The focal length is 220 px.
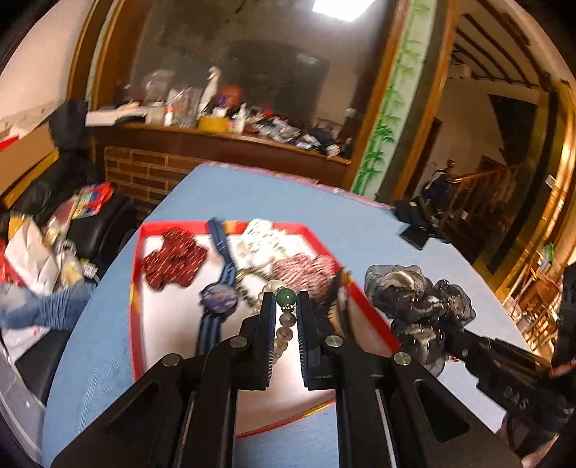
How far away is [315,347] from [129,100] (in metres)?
1.271

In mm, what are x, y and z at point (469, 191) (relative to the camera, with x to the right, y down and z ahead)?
(2662, -717, 2342)

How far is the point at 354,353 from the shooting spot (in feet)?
0.227

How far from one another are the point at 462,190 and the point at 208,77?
331.8 cm

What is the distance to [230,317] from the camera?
8.50 inches

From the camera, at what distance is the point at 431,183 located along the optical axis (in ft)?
7.979

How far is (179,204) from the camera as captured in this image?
0.384m

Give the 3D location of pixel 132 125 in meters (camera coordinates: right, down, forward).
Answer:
(-0.604, -0.454, 0.622)

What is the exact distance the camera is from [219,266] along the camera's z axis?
0.887ft

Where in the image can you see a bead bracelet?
(284, 316)

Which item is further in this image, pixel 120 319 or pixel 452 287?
pixel 120 319

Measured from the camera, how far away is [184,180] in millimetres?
474

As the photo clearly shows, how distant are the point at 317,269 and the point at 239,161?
2.012 feet

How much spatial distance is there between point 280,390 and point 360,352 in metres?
0.138

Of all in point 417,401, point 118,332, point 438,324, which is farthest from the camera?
point 118,332

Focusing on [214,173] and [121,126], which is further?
[121,126]

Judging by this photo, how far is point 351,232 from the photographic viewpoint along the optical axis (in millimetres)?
480

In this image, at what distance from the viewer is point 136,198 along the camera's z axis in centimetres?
81.8

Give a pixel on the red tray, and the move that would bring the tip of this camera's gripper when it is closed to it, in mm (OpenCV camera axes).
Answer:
(137, 288), offset (-153, 14, 56)
